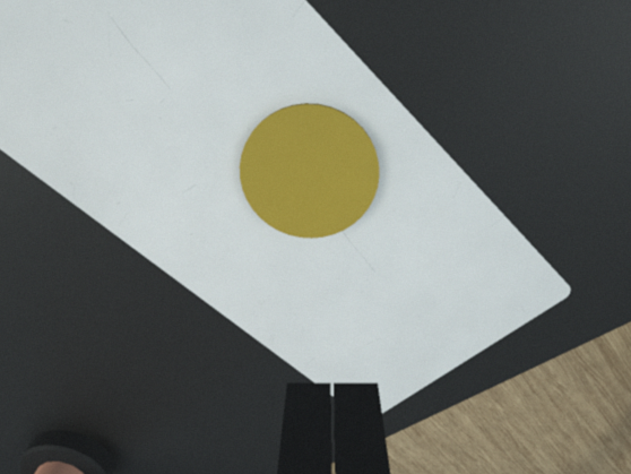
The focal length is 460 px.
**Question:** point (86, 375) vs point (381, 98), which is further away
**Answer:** Point (86, 375).

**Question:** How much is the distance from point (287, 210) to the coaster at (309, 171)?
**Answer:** Roughly 3.2 cm.

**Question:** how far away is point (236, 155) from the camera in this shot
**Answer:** Roughly 30.6 cm.

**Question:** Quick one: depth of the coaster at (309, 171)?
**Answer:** Roughly 30.5 cm.

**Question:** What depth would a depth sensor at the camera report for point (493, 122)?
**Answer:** Roughly 29.0 cm.

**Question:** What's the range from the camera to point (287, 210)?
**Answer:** Roughly 31.8 cm.

